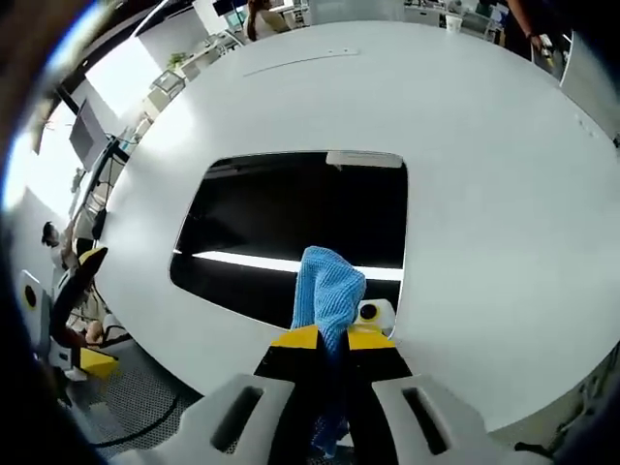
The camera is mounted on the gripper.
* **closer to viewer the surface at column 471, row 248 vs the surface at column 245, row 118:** the surface at column 471, row 248
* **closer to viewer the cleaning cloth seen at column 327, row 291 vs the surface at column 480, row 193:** the cleaning cloth seen at column 327, row 291
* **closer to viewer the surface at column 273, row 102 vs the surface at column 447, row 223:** the surface at column 447, row 223
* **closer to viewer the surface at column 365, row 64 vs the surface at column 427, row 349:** the surface at column 427, row 349
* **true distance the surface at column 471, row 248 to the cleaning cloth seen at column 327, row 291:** 12.1 centimetres
